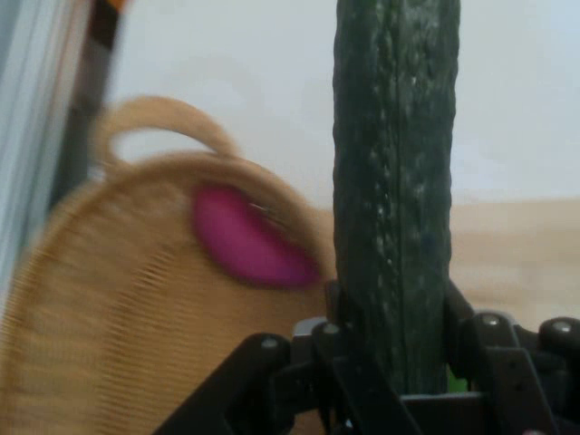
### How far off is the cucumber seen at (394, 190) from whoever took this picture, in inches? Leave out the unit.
5.6

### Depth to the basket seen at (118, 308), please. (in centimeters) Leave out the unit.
43.6

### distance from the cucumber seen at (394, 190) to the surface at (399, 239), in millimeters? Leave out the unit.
13

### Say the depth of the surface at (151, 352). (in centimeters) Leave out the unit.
41.8

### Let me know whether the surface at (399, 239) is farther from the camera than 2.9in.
yes

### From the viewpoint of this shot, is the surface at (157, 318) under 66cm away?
yes

